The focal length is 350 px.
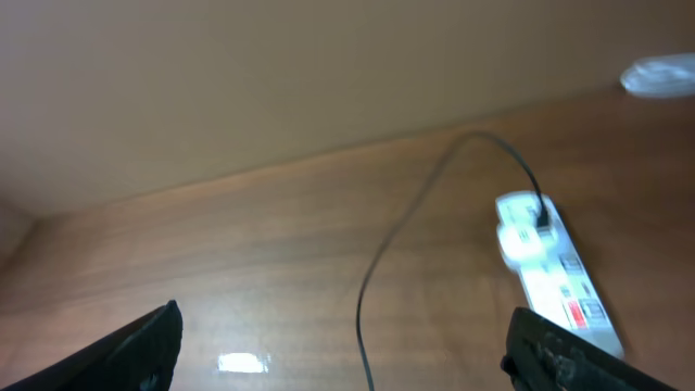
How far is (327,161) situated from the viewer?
67.0 cm

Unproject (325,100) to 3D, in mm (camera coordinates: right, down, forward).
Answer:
(-32, -159, 595)

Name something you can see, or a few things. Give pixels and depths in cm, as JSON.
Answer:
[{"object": "socket", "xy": [554, 270], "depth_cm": 38.4}]

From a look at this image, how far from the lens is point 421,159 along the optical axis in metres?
0.59

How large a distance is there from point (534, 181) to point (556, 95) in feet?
0.59

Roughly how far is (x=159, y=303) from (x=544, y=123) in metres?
0.70

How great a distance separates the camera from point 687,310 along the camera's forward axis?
13.54 inches

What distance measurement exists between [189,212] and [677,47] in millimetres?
856

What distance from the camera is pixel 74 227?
84.7 centimetres

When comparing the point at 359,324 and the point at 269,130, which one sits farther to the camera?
the point at 269,130

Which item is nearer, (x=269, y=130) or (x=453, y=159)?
(x=453, y=159)

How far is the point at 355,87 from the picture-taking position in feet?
1.87

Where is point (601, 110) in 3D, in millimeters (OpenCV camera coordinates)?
(386, -127, 523)

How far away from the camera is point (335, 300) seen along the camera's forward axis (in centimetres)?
48.5

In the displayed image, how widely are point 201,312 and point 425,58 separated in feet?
1.71

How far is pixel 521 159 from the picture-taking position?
0.52m

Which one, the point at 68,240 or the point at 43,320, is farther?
the point at 68,240

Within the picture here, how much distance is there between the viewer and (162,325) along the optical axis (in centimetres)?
8.5
